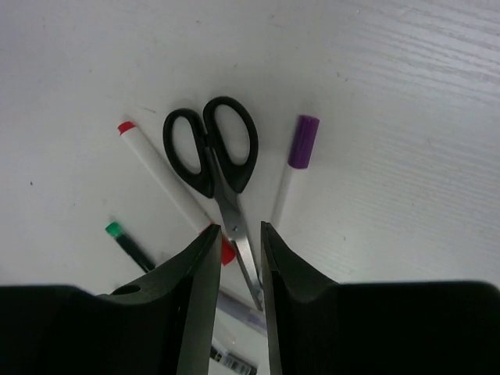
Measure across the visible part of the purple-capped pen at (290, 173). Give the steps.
True size ~ 1.4 cm
Edge pixels: (283, 172), (304, 177)
Apparent size = sqrt((304 - 283)**2 + (177 - 172)**2) = 22 px
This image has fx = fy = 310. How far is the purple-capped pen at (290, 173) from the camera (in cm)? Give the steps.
Depth = focal length * true size / apparent size = 310 * 1.4 / 22 = 19.7 cm
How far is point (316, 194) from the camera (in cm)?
19.4
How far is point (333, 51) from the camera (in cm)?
16.7
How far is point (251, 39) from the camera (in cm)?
17.7
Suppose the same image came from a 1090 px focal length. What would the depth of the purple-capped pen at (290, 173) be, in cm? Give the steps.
Depth = focal length * true size / apparent size = 1090 * 1.4 / 22 = 69.4 cm
